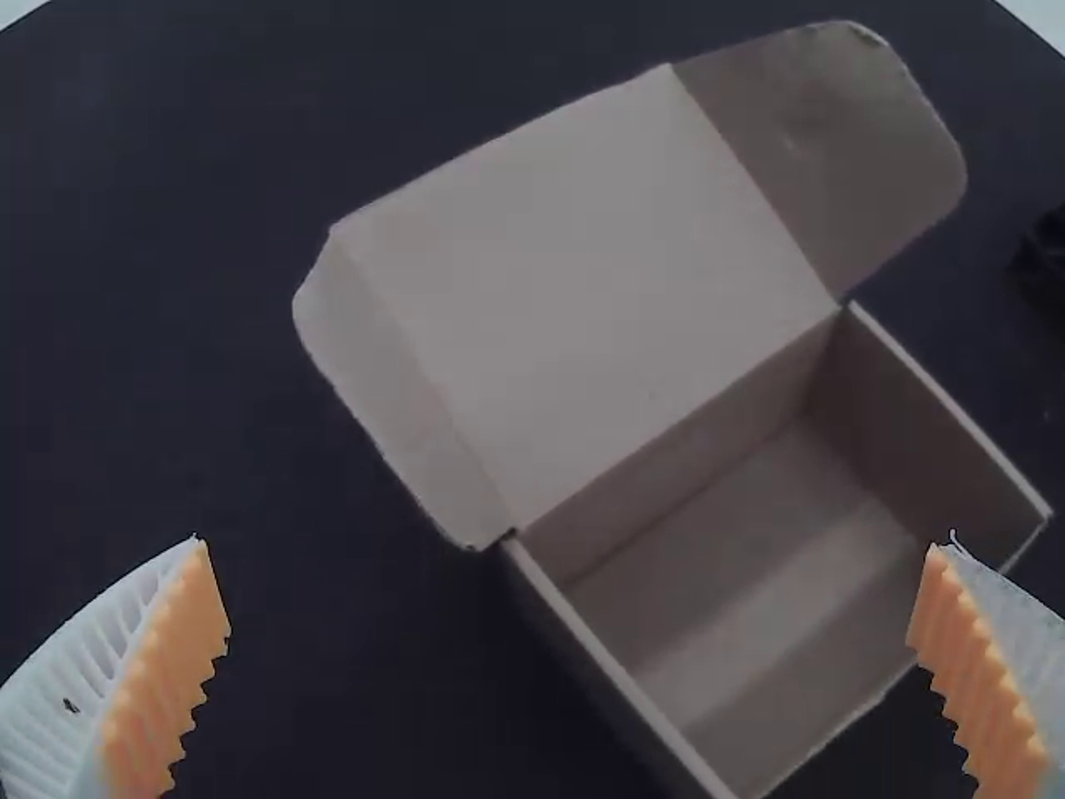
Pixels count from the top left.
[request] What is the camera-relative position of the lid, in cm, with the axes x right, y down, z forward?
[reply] (-1.8, -3.6, 32.8)
